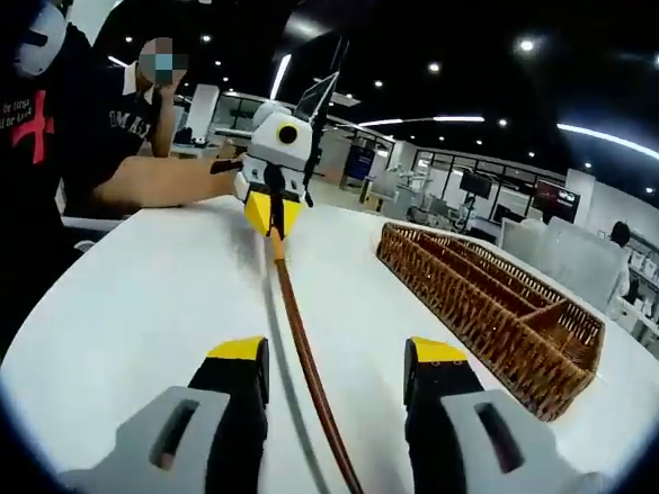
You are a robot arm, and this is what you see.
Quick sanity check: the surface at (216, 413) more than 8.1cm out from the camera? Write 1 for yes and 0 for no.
0
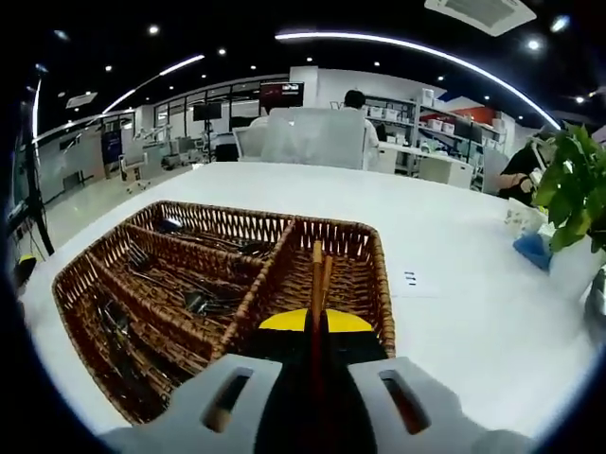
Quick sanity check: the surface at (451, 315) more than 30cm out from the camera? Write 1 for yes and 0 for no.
0
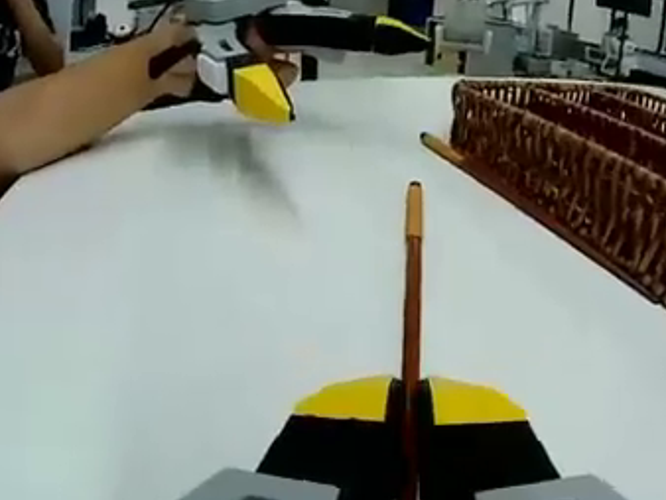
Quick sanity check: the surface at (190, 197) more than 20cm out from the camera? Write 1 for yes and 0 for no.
1
